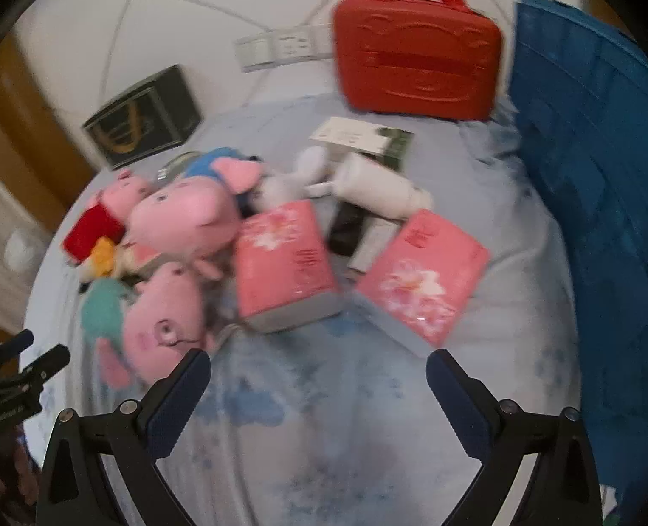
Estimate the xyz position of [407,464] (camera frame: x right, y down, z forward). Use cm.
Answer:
(7.7, 18.0, 17.3)

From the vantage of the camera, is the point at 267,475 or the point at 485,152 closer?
the point at 267,475

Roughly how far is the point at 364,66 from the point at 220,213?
351 millimetres

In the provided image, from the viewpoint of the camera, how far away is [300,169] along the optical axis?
34.0cm

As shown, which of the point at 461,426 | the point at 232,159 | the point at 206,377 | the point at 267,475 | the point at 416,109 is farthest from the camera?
the point at 416,109

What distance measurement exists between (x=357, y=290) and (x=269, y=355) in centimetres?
10.6

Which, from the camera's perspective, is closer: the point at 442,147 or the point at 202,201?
the point at 202,201

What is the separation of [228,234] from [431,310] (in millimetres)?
206

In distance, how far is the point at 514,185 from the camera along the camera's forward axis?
0.29 m

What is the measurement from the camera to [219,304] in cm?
26.4

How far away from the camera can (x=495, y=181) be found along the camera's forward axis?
304 millimetres

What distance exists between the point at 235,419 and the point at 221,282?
0.492 feet

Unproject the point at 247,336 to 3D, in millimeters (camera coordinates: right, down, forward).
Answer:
(-76, 73, 245)

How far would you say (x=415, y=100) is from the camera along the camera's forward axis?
38.2 cm

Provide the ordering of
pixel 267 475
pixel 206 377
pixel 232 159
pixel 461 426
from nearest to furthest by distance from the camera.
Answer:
pixel 461 426
pixel 206 377
pixel 267 475
pixel 232 159

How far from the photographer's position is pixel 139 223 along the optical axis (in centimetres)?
22.9

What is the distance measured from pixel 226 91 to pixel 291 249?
0.50 metres

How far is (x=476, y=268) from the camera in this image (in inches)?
7.97

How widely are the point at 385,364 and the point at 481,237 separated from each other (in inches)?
7.44

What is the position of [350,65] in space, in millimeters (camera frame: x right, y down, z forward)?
(48, -340, 352)

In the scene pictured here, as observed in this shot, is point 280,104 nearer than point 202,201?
No

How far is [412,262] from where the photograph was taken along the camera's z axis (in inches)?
8.39

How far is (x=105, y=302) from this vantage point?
0.22 metres
